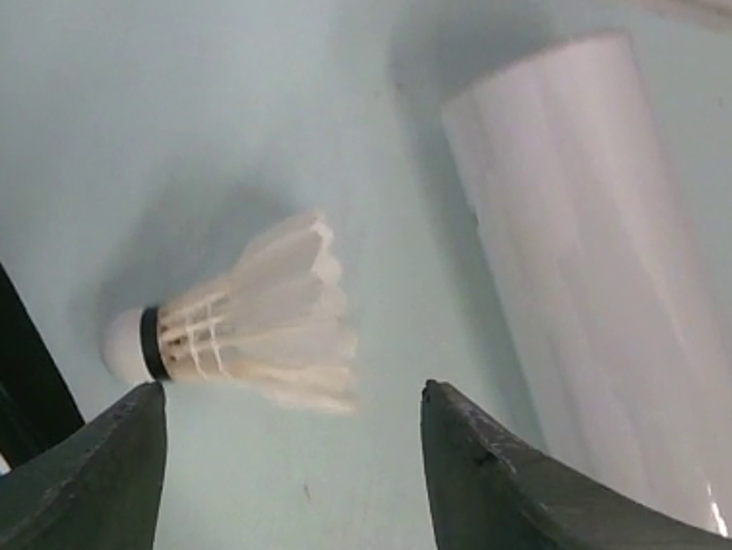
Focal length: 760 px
### What's the left-right separation from the fingertips to the shuttlecock located at (244,334)?
1.7 cm to the left

### How much does the wrist need to advance for the fingertips to be even with the shuttlecock located at (244,334)?
roughly 7.8 cm

